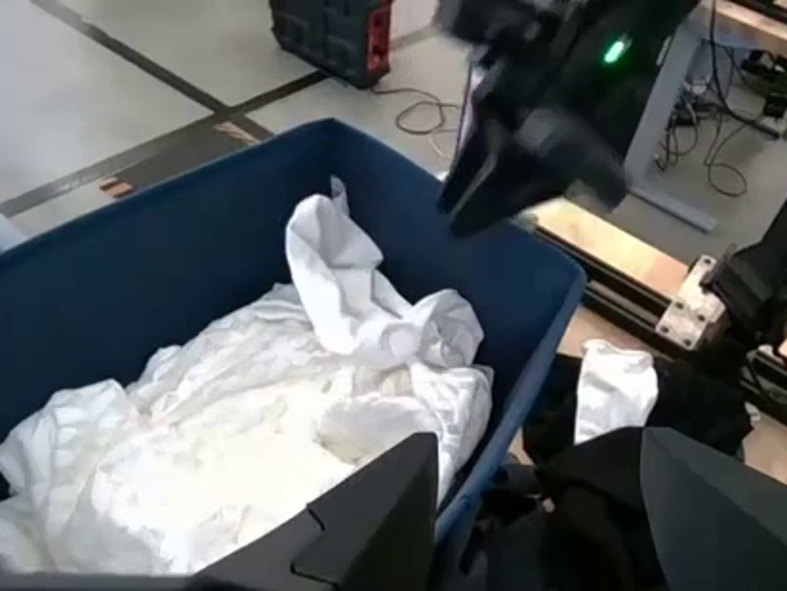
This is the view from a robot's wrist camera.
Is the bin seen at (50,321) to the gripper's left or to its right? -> The answer is left.
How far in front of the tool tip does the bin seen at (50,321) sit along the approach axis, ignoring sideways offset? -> Close to 0.269 metres.
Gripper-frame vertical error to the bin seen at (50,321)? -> The gripper should go 0.060 metres down.
